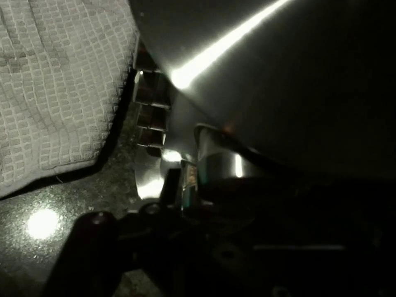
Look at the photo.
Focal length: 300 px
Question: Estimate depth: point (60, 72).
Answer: I'd estimate 45.2 cm.

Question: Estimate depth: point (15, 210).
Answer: I'd estimate 39.0 cm.

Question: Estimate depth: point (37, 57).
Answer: I'd estimate 45.3 cm.

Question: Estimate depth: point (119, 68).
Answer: I'd estimate 44.2 cm.

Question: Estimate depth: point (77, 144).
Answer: I'd estimate 39.6 cm.

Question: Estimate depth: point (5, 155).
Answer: I'd estimate 40.5 cm.

